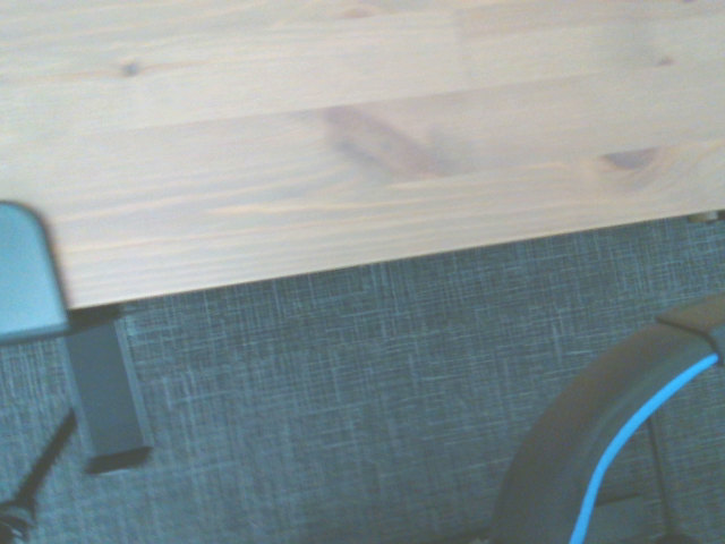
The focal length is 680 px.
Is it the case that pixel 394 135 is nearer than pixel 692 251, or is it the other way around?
pixel 394 135

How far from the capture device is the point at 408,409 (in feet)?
4.039

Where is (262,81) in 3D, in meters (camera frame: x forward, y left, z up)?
(0.380, 0.056, 0.102)

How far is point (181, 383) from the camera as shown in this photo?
3.844ft

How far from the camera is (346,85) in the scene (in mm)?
387

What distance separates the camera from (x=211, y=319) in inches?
46.52

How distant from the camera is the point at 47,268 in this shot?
35.5 cm

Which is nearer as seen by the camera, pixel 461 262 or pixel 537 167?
pixel 537 167

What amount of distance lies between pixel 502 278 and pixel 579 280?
0.157m

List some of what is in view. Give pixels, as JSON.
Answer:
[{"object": "headband", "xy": [602, 452]}]

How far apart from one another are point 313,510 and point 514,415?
1.307 ft

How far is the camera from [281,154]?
0.380 metres

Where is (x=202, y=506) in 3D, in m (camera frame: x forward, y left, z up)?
(1.170, 0.273, -0.406)

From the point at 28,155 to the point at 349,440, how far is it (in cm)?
93.8

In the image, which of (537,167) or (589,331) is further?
(589,331)

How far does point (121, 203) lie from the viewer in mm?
367

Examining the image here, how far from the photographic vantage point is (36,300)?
0.353m

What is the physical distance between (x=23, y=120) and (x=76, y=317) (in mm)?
107
